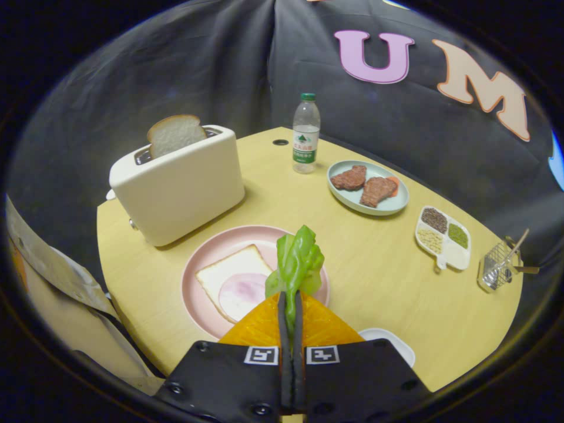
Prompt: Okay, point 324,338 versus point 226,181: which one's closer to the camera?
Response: Point 324,338 is closer to the camera.

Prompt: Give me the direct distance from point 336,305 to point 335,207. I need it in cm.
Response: They're about 23.3 cm apart.

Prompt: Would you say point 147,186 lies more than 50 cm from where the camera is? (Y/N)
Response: N

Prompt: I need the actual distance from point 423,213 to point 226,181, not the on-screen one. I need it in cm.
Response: Roughly 43.0 cm in a straight line.

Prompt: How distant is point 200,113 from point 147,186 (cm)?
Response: They're about 63.2 cm apart.

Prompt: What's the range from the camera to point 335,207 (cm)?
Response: The depth is 40.1 cm.

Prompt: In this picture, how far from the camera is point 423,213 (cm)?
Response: Point 423,213 sits about 35.6 cm away.

